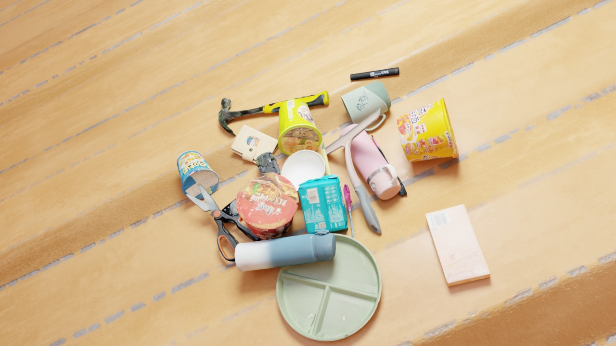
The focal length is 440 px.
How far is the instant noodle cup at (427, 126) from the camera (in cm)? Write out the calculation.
Opposite edges: (440, 99), (457, 158)
Actual size parallel to the image plane ≈ 13.8 cm
Size in pixels = √((457 − 440)² + (158 − 99)²) = 61 px
Depth = focal length × actual size ÷ size in pixels = 440 × 13.8 ÷ 61 = 99.5 cm
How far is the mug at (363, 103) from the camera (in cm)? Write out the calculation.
Opposite edges: (348, 115), (389, 98)
Actual size parallel to the image plane ≈ 11.3 cm
Size in pixels = √((389 − 348)² + (115 − 98)²) = 44 px
Depth = focal length × actual size ÷ size in pixels = 440 × 11.3 ÷ 44 = 113.0 cm
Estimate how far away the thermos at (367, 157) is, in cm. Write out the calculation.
Opposite edges: (345, 127), (395, 195)
Actual size parallel to the image plane ≈ 19.6 cm
Size in pixels = √((395 − 345)² + (195 − 127)²) = 84 px
Depth = focal length × actual size ÷ size in pixels = 440 × 19.6 ÷ 84 = 102.7 cm
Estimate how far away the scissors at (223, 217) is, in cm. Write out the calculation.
Opposite edges: (195, 184), (236, 247)
Actual size parallel to the image plane ≈ 18.4 cm
Size in pixels = √((236 − 195)² + (247 − 184)²) = 75 px
Depth = focal length × actual size ÷ size in pixels = 440 × 18.4 ÷ 75 = 107.9 cm
